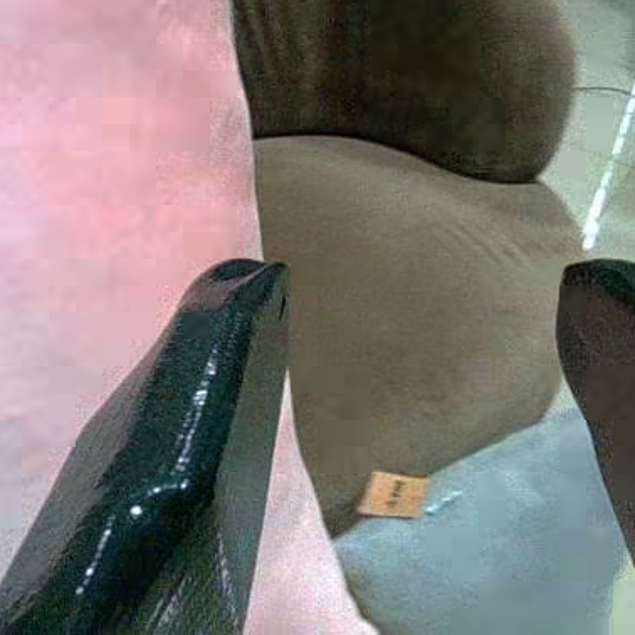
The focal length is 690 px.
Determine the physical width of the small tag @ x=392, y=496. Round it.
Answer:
Maybe 4 centimetres.
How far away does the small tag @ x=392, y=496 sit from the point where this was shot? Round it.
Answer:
That's 51 centimetres.
